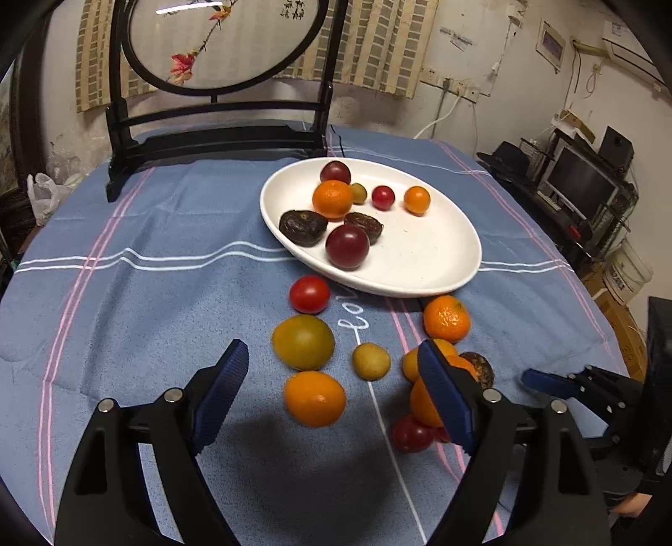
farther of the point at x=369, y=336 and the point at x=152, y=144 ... point at x=152, y=144
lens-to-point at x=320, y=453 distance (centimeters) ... 13.4
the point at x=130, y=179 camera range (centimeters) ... 30.9
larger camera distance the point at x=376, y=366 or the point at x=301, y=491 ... point at x=376, y=366
